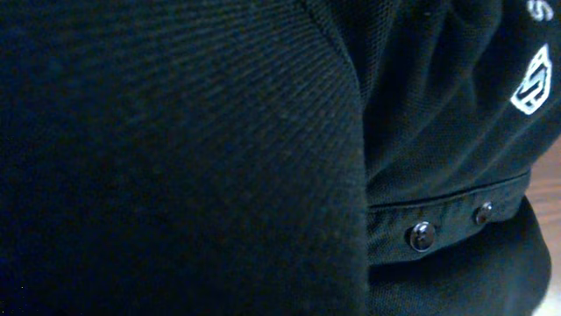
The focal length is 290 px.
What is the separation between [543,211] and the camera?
0.21 meters
